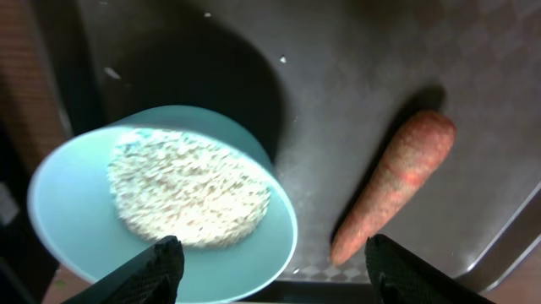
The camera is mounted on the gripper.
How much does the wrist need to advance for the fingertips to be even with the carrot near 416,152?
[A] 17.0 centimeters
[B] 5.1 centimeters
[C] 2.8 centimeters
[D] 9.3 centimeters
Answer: [B] 5.1 centimeters
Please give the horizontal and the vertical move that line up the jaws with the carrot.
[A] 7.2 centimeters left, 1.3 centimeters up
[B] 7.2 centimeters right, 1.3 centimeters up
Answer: [B] 7.2 centimeters right, 1.3 centimeters up
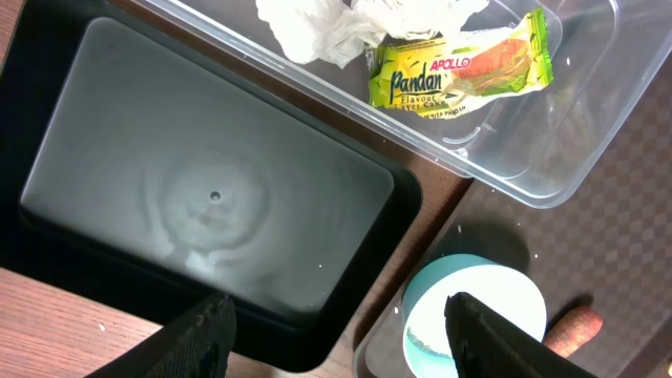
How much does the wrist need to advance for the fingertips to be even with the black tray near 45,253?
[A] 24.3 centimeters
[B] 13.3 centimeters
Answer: [B] 13.3 centimeters
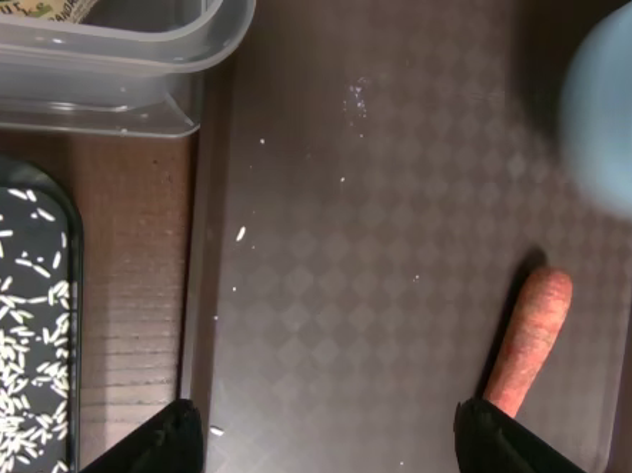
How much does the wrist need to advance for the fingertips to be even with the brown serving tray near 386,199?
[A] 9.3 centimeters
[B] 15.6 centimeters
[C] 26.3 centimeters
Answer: [B] 15.6 centimeters
